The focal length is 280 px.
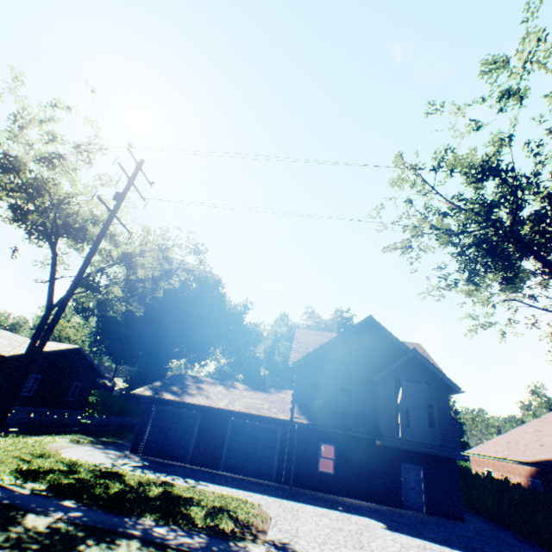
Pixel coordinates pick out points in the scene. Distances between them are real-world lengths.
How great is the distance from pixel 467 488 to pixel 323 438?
36.2ft

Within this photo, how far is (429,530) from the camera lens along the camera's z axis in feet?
41.4

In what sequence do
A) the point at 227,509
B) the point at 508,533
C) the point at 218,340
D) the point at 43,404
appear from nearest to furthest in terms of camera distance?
the point at 227,509
the point at 508,533
the point at 43,404
the point at 218,340

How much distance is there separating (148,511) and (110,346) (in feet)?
121

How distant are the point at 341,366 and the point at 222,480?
9965mm

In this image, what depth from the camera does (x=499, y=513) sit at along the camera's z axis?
1565 centimetres

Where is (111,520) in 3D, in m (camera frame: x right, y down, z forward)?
(-4.66, 6.93, 7.82)

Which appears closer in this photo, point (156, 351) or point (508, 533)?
point (508, 533)

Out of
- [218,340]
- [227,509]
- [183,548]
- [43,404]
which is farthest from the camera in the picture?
[218,340]

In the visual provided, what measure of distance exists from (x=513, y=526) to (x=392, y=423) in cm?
827

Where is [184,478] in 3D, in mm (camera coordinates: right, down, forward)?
(-4678, 10299, 14055)

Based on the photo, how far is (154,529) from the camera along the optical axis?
7.76 metres

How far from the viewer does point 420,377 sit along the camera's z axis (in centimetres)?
1777

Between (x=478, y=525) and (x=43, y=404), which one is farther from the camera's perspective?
(x=43, y=404)

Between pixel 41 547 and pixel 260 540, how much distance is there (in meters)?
5.70

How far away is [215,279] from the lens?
50.8 m

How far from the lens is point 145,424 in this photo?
61.5 ft

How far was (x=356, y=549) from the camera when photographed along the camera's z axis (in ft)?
29.6

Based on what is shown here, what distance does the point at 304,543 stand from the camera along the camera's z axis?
877 centimetres

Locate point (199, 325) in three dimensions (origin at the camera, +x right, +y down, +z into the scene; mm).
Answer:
(-13992, 9091, 50594)

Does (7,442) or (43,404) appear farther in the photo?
(43,404)

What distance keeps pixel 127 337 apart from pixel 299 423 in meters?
31.6

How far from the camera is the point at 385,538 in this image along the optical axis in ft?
34.4
